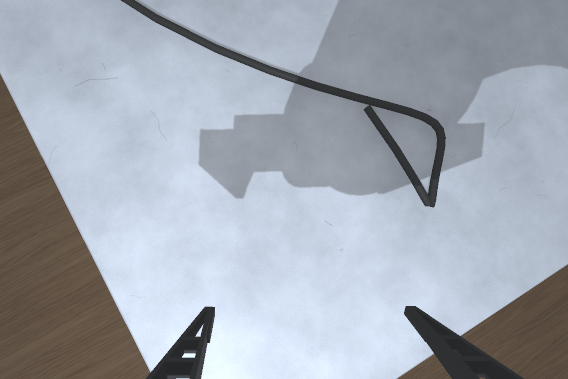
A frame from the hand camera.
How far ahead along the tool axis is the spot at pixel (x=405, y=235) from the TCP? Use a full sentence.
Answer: The approach depth from the fingertips to the spot at pixel (x=405, y=235) is about 4.0in.
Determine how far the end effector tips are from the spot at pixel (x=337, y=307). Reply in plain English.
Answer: Straight-line range from the fingertips to the spot at pixel (x=337, y=307): 4.0in.
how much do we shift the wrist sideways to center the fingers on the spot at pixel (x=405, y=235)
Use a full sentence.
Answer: For the fingers to line up with the spot at pixel (x=405, y=235), the hand should shift 4.0in right.
